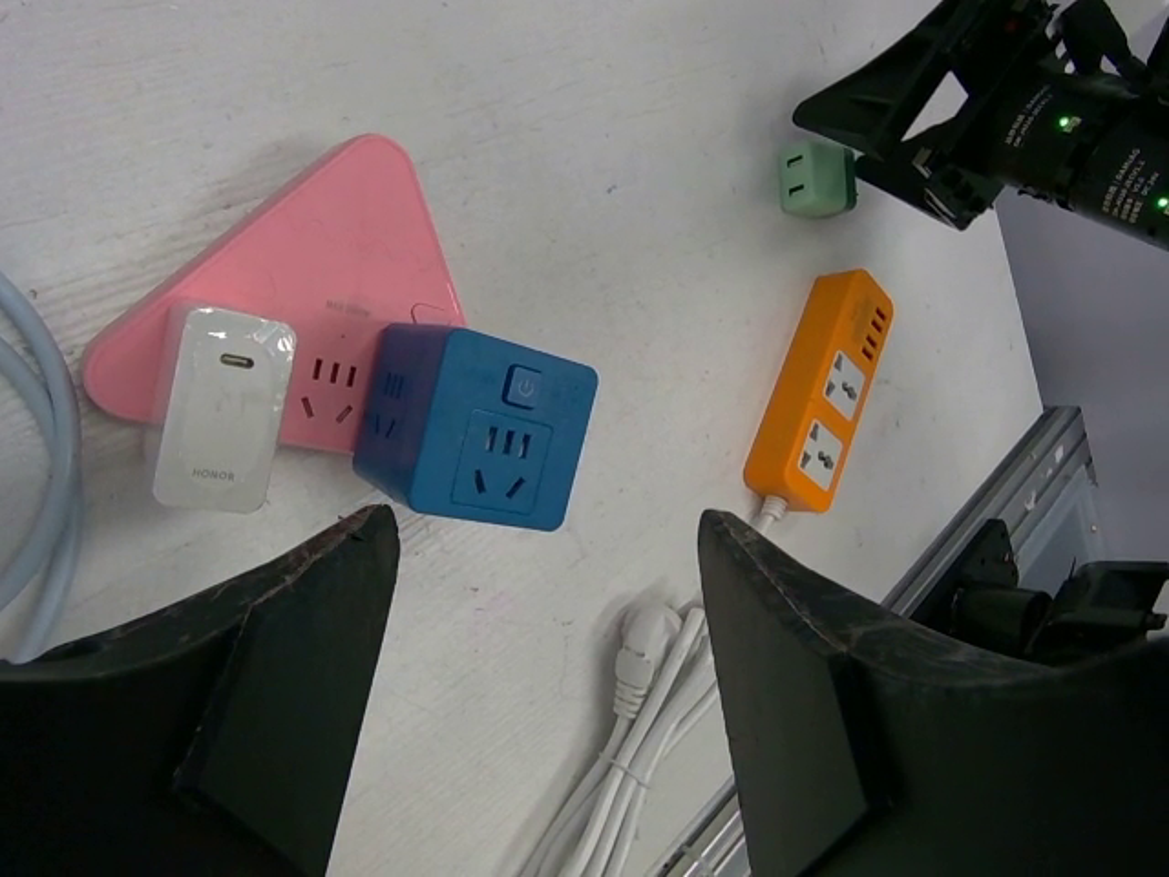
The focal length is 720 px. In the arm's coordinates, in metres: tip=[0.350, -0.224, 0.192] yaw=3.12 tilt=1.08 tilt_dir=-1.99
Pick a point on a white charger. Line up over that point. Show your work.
White charger: at (229, 357)
Spot straight below the gripper: (307, 508)
Gap right in the picture ≈ -0.047 m
Gap up in the picture ≈ 0.042 m
Picture right, in the arm's axes = (cos(yaw), sin(yaw)) = (cos(3.12), sin(3.12)) = (-1.000, 0.022)
Picture up, in the arm's axes = (-sin(yaw), cos(yaw)) = (-0.022, -1.000)
Move = gap right * picture right + gap up * picture up = -0.047 * (-1.000, 0.022) + 0.042 * (-0.022, -1.000) = (0.046, -0.043) m
Target = tip + move = (0.350, -0.224) + (0.046, -0.043) = (0.396, -0.267) m
Length of the move = sqrt(0.046^2 + (-0.043)^2) = 0.063 m
Lined up already (within 0.02 m)? 0.063 >= 0.02, so no
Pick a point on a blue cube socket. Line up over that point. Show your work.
Blue cube socket: at (477, 419)
Spot straight below the gripper: (307, 508)
Gap right in the picture ≈ 0.023 m
Gap up in the picture ≈ 0.030 m
Picture right, in the arm's axes = (cos(yaw), sin(yaw)) = (cos(3.12), sin(3.12)) = (-1.000, 0.022)
Picture up, in the arm's axes = (-sin(yaw), cos(yaw)) = (-0.022, -1.000)
Move = gap right * picture right + gap up * picture up = 0.023 * (-1.000, 0.022) + 0.030 * (-0.022, -1.000) = (-0.024, -0.029) m
Target = tip + move = (0.350, -0.224) + (-0.024, -0.029) = (0.326, -0.253) m
Length of the move = sqrt((-0.024)^2 + (-0.029)^2) = 0.038 m
Lined up already (within 0.02 m)? 0.038 >= 0.02, so no
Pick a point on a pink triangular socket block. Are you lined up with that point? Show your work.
Pink triangular socket block: at (338, 260)
Spot straight below the gripper: (307, 508)
Gap right in the picture ≈ -0.005 m, ignoring height (the point only appears right of the landing spot because of the viewpoint)
Gap up in the picture ≈ 0.089 m
Picture right, in the arm's axes = (cos(yaw), sin(yaw)) = (cos(3.12), sin(3.12)) = (-1.000, 0.022)
Picture up, in the arm's axes = (-sin(yaw), cos(yaw)) = (-0.022, -1.000)
Move = gap right * picture right + gap up * picture up = -0.005 * (-1.000, 0.022) + 0.089 * (-0.022, -1.000) = (0.003, -0.089) m
Target = tip + move = (0.350, -0.224) + (0.003, -0.089) = (0.353, -0.313) m
Length of the move = sqrt(0.003^2 + (-0.089)^2) = 0.089 m
Lined up (within 0.02 m)? 0.089 >= 0.02, so no
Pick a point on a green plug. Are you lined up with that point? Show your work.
Green plug: at (817, 172)
Spot straight below the gripper: (307, 508)
Gap right in the picture ≈ 0.291 m
Gap up in the picture ≈ 0.204 m
Picture right, in the arm's axes = (cos(yaw), sin(yaw)) = (cos(3.12), sin(3.12)) = (-1.000, 0.022)
Picture up, in the arm's axes = (-sin(yaw), cos(yaw)) = (-0.022, -1.000)
Move = gap right * picture right + gap up * picture up = 0.291 * (-1.000, 0.022) + 0.204 * (-0.022, -1.000) = (-0.295, -0.198) m
Target = tip + move = (0.350, -0.224) + (-0.295, -0.198) = (0.055, -0.422) m
Length of the move = sqrt((-0.295)^2 + (-0.198)^2) = 0.355 m
Lined up (within 0.02 m)? 0.355 >= 0.02, so no
